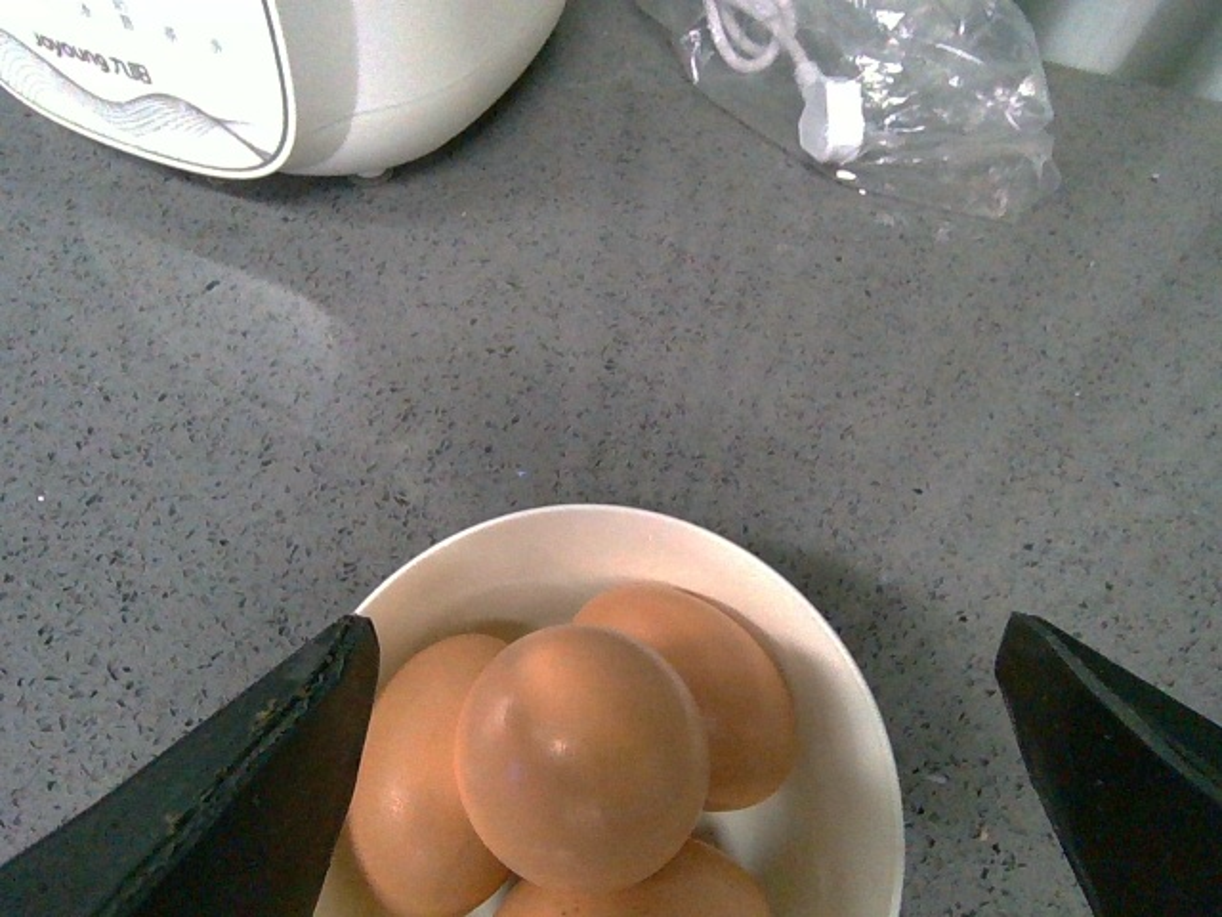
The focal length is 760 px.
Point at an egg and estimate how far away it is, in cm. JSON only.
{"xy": [583, 746], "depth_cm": 11.1}
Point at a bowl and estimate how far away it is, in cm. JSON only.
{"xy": [541, 562], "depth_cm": 17.6}
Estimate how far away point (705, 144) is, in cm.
33.8
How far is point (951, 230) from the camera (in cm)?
31.8
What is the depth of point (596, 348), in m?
0.27
